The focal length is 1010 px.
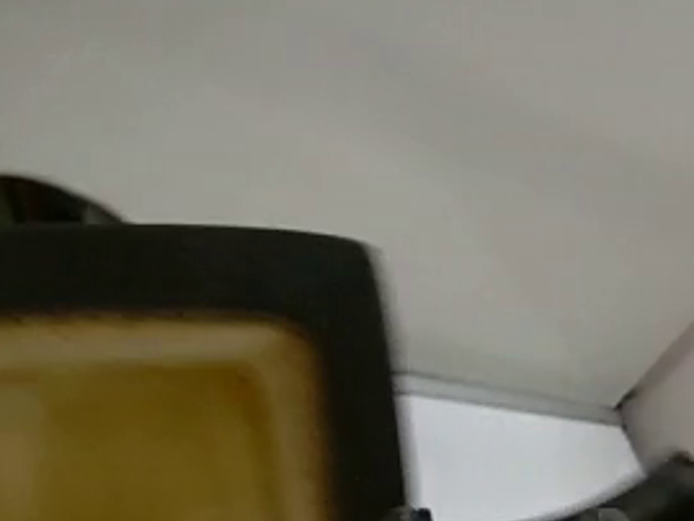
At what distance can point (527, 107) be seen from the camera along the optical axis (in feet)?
2.586

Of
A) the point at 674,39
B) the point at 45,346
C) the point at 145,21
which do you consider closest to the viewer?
the point at 45,346

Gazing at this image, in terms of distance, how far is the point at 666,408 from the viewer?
1.102 metres

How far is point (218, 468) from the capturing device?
289 mm

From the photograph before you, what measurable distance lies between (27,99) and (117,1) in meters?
0.087

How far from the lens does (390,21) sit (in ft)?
2.311

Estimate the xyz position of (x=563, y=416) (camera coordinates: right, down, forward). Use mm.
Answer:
(230, 165, 1052)

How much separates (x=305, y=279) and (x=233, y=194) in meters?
0.494

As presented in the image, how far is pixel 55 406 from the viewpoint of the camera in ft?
0.931

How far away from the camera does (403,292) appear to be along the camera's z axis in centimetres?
90.1

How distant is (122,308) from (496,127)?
21.91 inches

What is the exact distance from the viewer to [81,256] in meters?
0.279

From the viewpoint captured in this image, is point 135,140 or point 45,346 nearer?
point 45,346

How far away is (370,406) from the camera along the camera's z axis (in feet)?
0.942

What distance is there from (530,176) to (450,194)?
2.76 inches

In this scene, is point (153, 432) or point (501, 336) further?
point (501, 336)

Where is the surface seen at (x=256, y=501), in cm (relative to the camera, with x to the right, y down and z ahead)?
(-2.5, 6.8, 28.8)

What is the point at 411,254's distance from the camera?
0.868m

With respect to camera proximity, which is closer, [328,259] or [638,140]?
[328,259]

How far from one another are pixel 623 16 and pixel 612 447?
492mm

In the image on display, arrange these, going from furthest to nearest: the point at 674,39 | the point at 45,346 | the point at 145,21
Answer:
1. the point at 674,39
2. the point at 145,21
3. the point at 45,346

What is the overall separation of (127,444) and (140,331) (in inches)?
1.26

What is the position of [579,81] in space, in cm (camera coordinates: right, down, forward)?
(17.8, -13.7, 78.3)
